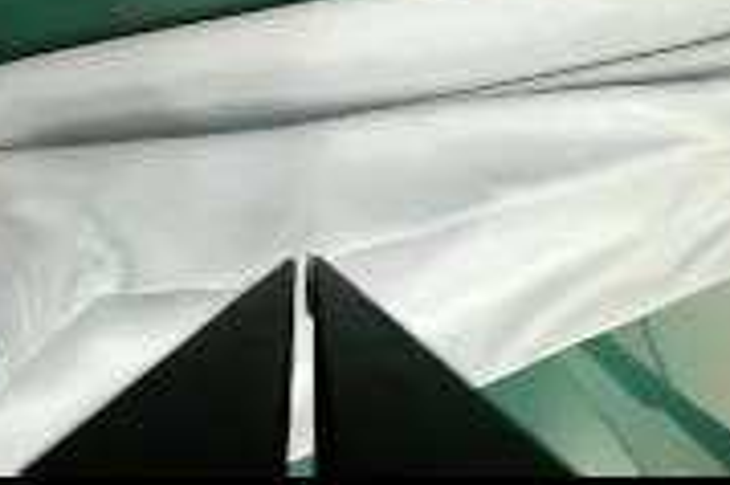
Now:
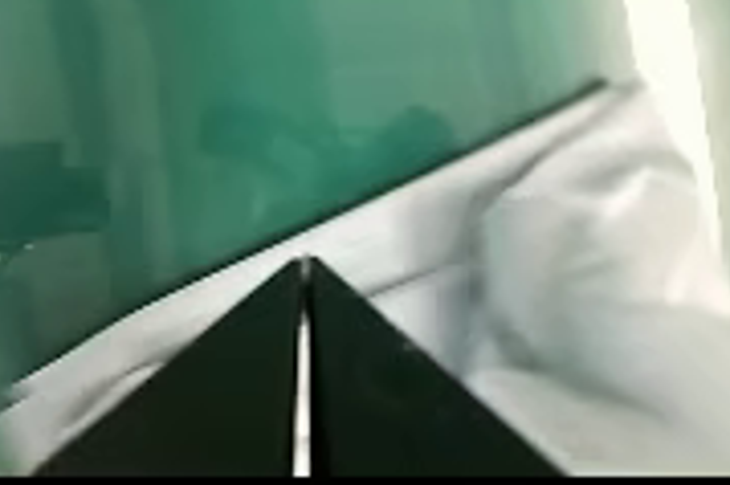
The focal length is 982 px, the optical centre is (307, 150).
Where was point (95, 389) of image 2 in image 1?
[15, 145]
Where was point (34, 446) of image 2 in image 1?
out of view
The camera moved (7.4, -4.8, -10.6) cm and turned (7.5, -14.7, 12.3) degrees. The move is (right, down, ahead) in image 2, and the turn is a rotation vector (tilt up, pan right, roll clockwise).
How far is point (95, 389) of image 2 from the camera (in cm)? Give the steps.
In image 1: (15, 145)
Lens distortion: small
Corrected for the turn = (15, 145) rotated by (-7.5, 14.7, -12.3) degrees = (291, 306)
Shift in x = 291 − 95 = 196 px
Pixels from centre = 291 − 307 = -16 px
Depth = (focal length × move right − pixels from centre × move ahead) / shift = (982 × 7.4 − (-16) × (-10.6)) / 196 = (7266.8 − 169.6) / 196 = 7097.2 / 196 = 36.2 cm
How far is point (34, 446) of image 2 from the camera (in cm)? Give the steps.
In image 1: out of view, so can't triangulate
Estimated depth ≈ 35.7 cm
